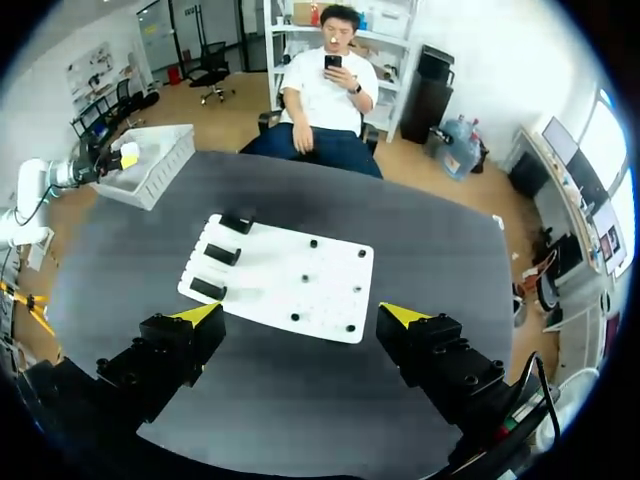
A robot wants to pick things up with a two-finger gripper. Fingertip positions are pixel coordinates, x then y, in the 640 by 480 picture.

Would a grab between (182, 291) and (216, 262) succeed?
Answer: No

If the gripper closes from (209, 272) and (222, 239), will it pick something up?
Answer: Yes

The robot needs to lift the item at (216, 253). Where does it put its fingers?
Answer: [[220, 270], [230, 247]]

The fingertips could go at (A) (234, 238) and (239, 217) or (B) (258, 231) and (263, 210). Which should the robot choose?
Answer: A

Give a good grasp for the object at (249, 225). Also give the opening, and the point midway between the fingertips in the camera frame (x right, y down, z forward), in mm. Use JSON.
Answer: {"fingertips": [[232, 244], [241, 212]], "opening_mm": 65, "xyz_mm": [-123, -10, 350]}

